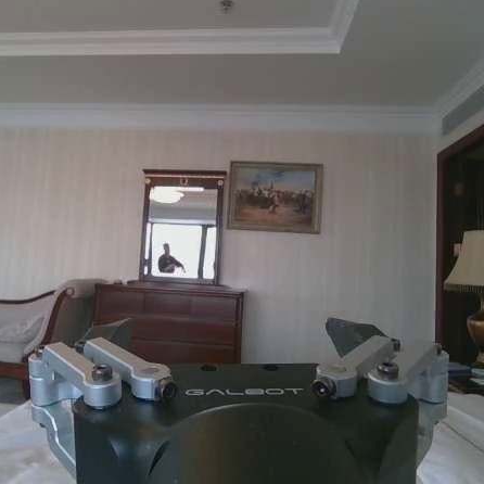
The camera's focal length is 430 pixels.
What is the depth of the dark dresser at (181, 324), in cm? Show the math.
Physical size: about 115.4 cm
Edges: (92, 319), (241, 328)
Apparent size = sqrt((241 - 92)^2 + (328 - 319)^2) = 149 px
Depth = focal length * physical size / apparent size = 430 * 115.4 / 149 = 333.0 cm
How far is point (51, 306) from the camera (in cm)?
311.9
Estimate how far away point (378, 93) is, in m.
3.422
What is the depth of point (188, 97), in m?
3.671
